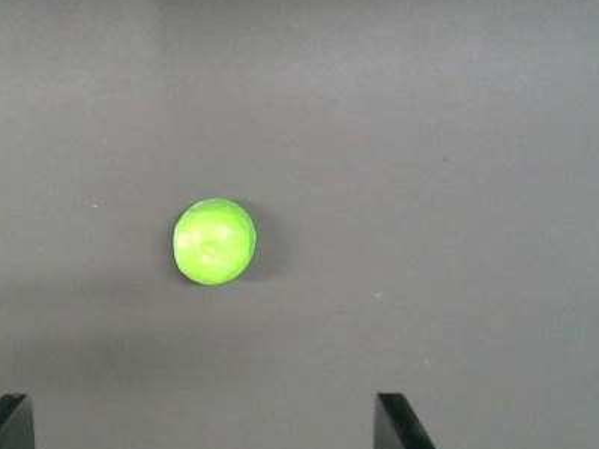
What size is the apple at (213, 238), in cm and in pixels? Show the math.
True size ≈ 7.5 cm
Endpoints: (213, 198), (213, 284)
Size in pixels = 284 − 198 = 86 px
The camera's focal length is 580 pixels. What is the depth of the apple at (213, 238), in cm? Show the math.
Distance from the camera = focal length × true size ÷ size in pixels = 580 × 7.5 ÷ 86 = 50.6 cm
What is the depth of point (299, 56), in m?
0.545
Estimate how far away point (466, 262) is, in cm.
57.2
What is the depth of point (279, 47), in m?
0.544
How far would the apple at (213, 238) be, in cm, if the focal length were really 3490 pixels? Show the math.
Distance from the camera = focal length × true size ÷ size in pixels = 3490 × 7.5 ÷ 86 = 304.4 cm
